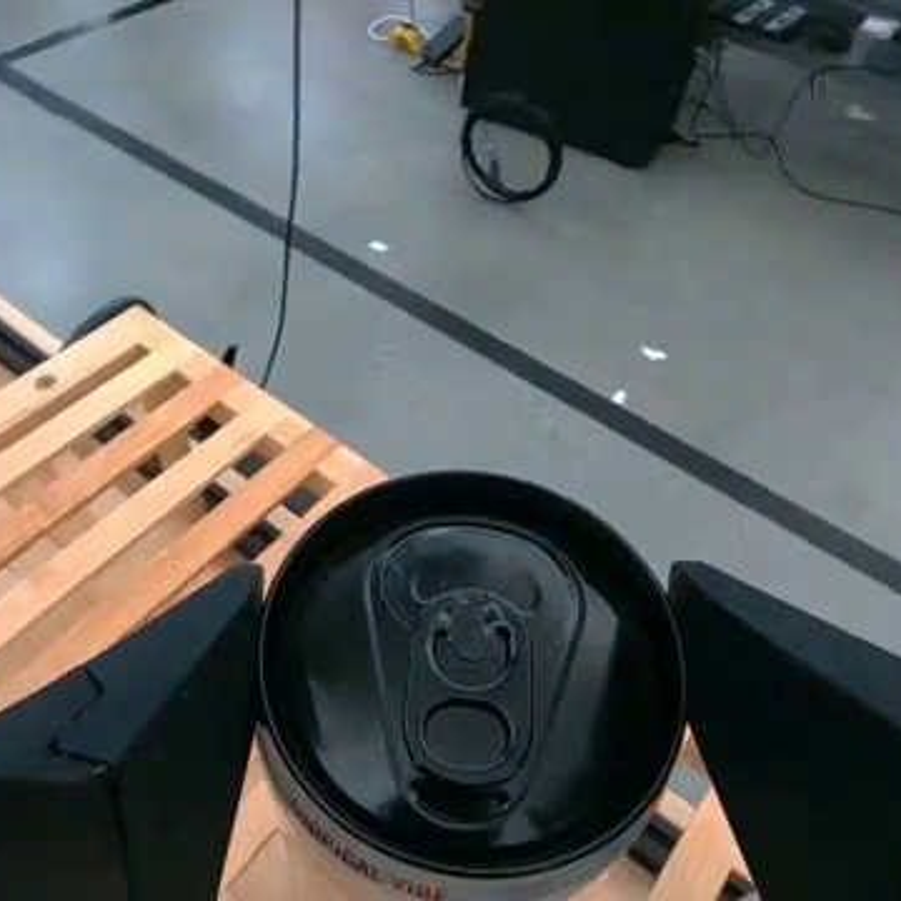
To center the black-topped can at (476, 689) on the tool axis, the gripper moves 1 millimeter left and 5 millimeters down.
